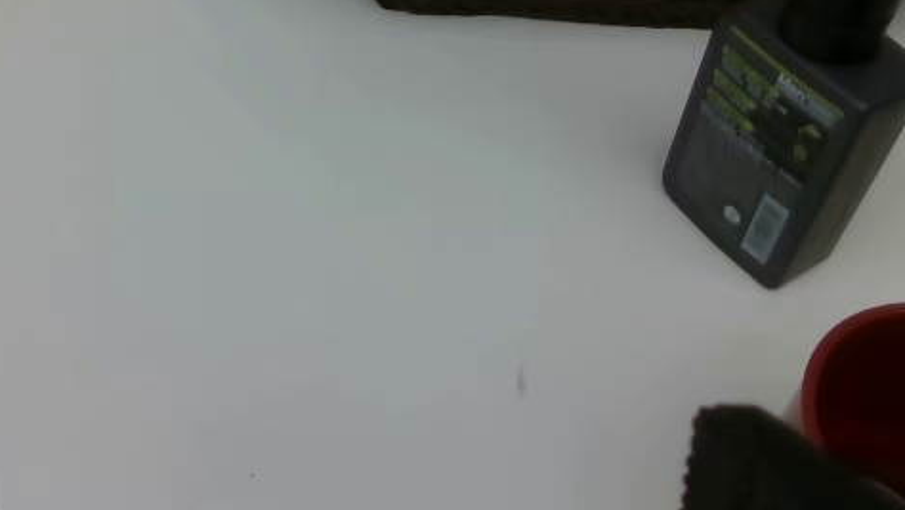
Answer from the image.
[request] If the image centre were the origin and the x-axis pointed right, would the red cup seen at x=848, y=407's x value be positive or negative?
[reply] Positive
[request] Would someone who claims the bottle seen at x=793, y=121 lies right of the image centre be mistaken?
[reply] No
